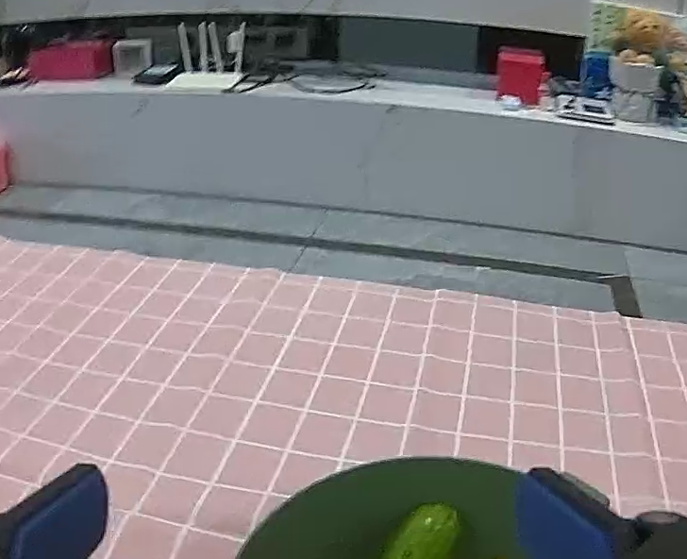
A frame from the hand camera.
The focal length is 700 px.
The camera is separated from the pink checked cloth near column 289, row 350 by 60.1 cm.
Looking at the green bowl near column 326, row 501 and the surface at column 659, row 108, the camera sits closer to the green bowl near column 326, row 501.
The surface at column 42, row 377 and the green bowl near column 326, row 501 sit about 31.8 cm from each other.
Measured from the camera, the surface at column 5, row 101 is 198.6 cm away.
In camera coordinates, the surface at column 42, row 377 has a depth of 55.2 cm.
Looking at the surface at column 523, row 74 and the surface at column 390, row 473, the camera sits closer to the surface at column 390, row 473.
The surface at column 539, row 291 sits 158.0 cm from the camera.
